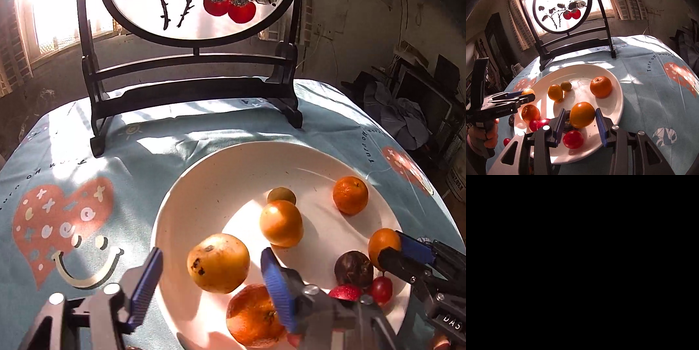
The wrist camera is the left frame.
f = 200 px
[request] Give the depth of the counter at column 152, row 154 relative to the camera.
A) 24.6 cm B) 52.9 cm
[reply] A) 24.6 cm
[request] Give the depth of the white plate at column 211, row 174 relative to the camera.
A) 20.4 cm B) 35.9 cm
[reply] A) 20.4 cm
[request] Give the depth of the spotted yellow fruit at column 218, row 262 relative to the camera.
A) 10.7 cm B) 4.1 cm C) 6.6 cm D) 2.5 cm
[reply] A) 10.7 cm
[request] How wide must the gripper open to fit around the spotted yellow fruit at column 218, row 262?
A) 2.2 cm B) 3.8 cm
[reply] B) 3.8 cm
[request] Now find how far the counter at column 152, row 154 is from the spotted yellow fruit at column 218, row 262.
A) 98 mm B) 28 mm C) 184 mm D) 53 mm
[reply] C) 184 mm
